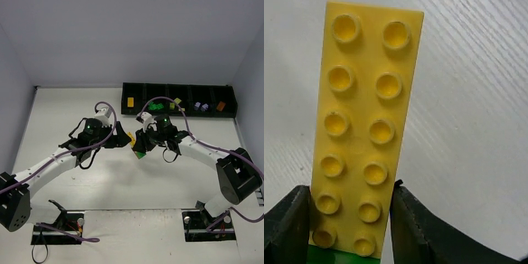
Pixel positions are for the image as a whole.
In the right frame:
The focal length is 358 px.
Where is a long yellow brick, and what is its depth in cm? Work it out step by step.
Location: (362, 126)
Opposite edges: (345, 251), (375, 6)
Span in the image = sqrt((375 - 345)**2 + (251 - 6)**2) = 247 px
Real span ~ 9.0 cm
Distance = focal length * real span / span in the image = 358 * 9.0 / 247 = 13.0 cm
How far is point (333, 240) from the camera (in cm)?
13.7
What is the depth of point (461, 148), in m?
0.221
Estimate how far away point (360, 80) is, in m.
0.118
